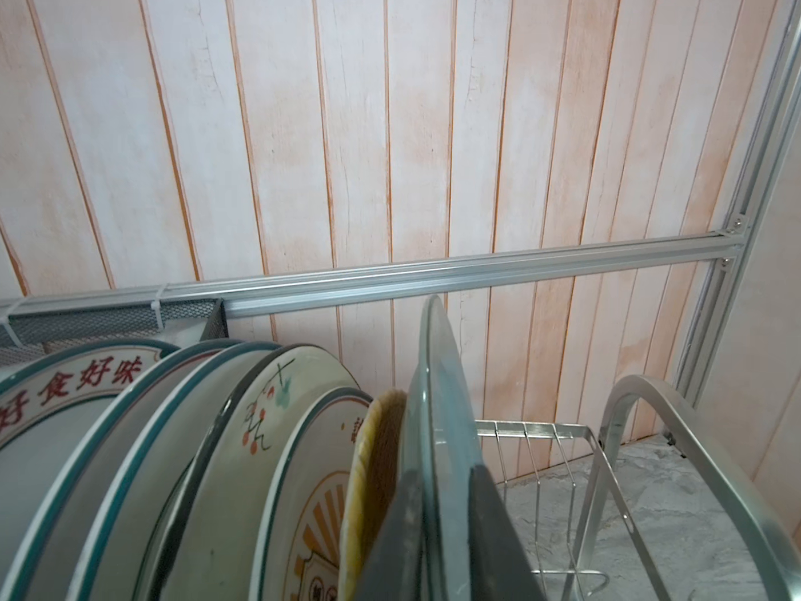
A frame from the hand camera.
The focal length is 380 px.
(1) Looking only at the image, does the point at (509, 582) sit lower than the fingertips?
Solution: Yes.
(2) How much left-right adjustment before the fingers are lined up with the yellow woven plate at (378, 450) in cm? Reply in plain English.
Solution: Best guess: 2.6 centimetres to the left.
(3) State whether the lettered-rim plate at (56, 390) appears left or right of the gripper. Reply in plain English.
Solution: That's left.
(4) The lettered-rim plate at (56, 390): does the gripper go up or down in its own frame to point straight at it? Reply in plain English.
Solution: Move down.
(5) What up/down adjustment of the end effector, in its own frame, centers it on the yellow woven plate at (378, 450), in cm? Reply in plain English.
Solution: You'd move 4.6 centimetres down.
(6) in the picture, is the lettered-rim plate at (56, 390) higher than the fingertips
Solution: Yes.
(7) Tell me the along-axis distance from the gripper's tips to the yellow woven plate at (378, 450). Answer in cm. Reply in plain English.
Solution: The yellow woven plate at (378, 450): 4.9 centimetres.
